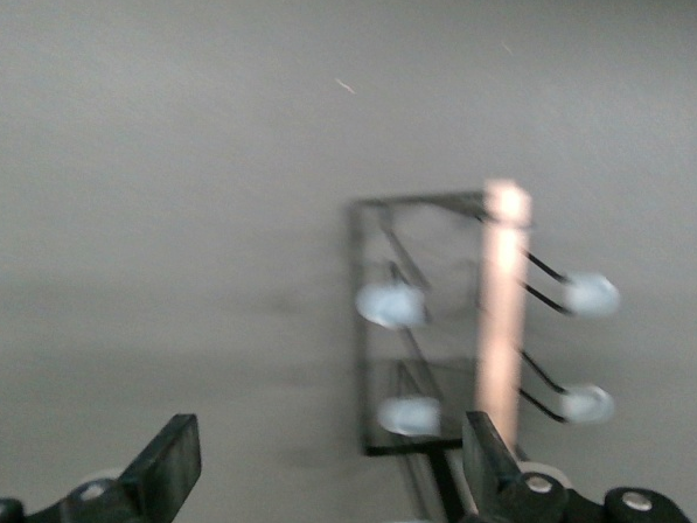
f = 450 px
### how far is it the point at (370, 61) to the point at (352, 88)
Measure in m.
0.025 m

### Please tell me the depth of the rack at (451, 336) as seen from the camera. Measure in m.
0.397 m

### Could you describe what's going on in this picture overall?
A blurry dark rack-like frame with a light wooden post and several pale, rounded tips sits against a plain grey surface. Two black gripper fingers reach in from the bottom of the view.

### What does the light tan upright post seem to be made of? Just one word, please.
Wood

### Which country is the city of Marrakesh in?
Morocco

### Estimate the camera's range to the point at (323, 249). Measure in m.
0.380 m

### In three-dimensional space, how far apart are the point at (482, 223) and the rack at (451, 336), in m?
0.103 m

